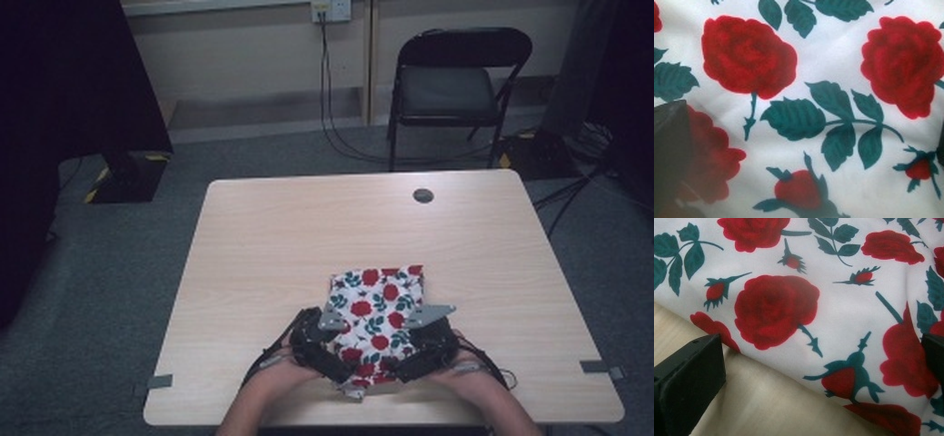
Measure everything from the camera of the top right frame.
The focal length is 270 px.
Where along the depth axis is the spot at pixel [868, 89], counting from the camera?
That's 9.2 cm.
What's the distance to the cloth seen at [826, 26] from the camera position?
10.3 cm from the camera.
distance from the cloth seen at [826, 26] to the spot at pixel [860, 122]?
About 3.9 cm apart.
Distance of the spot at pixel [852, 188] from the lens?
Close to 8.7 cm.
